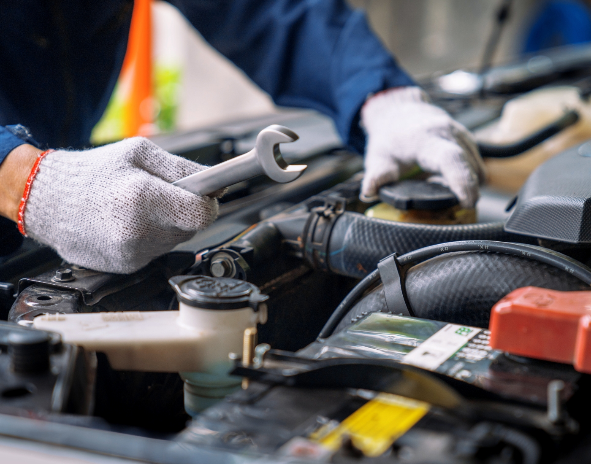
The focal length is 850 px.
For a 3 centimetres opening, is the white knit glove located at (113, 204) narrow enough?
No.

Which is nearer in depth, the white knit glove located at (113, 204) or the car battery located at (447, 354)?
The car battery.

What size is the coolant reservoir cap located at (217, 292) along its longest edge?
Roughly 5.1 centimetres.

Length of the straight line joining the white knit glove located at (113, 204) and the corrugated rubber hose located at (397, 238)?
Roughly 18.8 centimetres.

